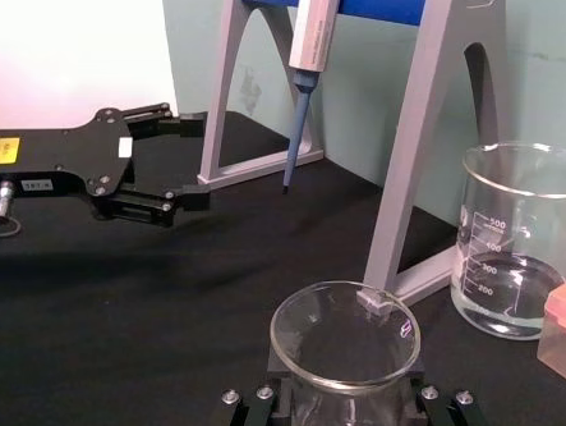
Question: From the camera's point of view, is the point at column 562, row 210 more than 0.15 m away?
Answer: Yes

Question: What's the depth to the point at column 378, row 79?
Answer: 0.527 m

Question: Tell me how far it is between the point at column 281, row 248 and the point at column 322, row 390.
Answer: 0.324 m

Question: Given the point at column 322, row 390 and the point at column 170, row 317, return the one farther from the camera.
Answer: The point at column 170, row 317

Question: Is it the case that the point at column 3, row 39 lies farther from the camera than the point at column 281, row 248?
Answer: Yes

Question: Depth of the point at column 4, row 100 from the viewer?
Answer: 0.957 m

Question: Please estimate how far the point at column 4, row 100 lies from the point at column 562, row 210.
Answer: 0.975 m

